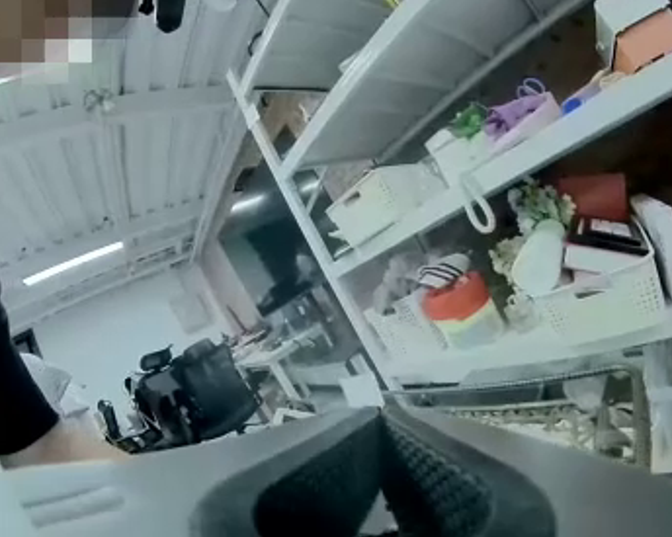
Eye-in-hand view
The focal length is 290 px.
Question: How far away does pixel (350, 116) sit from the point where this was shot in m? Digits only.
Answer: 0.87

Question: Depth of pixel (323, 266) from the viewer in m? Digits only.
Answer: 1.10

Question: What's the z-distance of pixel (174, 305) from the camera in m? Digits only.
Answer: 4.69

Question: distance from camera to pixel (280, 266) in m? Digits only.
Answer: 1.70

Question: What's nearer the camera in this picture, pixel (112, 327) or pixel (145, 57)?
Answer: pixel (145, 57)

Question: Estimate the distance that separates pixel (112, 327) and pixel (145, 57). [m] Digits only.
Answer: 4.08

